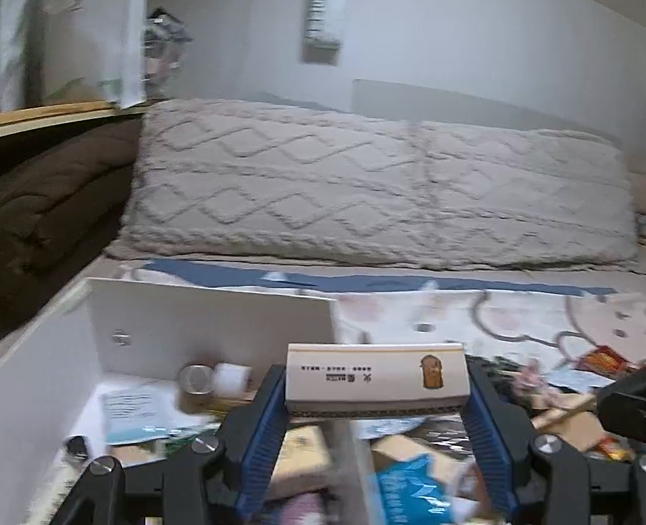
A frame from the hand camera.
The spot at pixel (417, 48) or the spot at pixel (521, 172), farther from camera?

The spot at pixel (417, 48)

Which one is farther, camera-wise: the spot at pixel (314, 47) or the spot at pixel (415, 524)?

The spot at pixel (314, 47)

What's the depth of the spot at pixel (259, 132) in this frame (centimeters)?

Roughly 74.7 cm

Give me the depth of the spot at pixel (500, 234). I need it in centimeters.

Roughly 75.7 cm

